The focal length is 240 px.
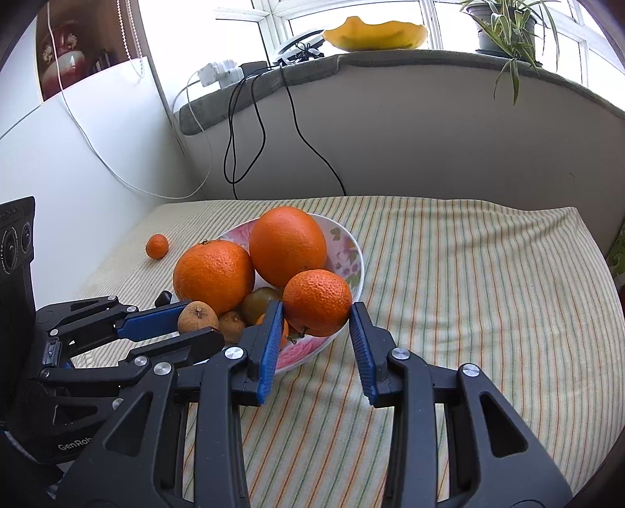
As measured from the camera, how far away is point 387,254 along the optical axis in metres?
0.22

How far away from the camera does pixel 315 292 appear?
111 mm

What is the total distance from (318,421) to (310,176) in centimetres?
42.7

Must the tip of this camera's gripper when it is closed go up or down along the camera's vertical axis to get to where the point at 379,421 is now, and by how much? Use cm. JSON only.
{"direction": "down", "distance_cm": 7.1}

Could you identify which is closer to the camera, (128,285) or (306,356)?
(306,356)

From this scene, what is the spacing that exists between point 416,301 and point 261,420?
5.74 inches

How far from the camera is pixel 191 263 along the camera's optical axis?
16.8cm

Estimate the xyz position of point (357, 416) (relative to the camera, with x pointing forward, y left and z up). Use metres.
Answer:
(0.122, -0.027, -0.106)

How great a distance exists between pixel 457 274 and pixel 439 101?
0.28 m

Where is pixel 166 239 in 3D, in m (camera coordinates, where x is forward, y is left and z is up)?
(0.325, 0.229, 0.012)

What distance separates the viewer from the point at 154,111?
436 millimetres

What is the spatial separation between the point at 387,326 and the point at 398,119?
12.77 inches

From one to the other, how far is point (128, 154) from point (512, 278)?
27.37 inches

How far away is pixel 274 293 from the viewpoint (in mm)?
183

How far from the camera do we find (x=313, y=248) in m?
0.18

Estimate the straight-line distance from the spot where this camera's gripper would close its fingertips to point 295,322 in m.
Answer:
0.02

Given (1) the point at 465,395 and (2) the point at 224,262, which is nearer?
(1) the point at 465,395

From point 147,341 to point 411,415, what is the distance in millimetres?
257

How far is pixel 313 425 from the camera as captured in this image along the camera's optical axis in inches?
4.81

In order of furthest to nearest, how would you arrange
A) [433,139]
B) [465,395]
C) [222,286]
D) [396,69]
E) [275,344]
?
[433,139]
[396,69]
[222,286]
[275,344]
[465,395]

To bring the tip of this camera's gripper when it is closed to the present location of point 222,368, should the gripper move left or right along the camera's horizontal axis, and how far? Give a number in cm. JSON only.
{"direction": "left", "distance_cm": 3.1}

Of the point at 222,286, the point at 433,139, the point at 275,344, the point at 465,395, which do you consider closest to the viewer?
the point at 465,395

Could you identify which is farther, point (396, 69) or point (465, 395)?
point (396, 69)

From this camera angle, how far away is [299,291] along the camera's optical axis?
0.373ft

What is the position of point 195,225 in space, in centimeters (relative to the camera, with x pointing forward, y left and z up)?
(35.6, 19.1, 3.5)

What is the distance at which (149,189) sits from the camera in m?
0.48

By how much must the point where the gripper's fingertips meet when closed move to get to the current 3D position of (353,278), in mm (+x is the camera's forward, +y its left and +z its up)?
(44, -28, 13)
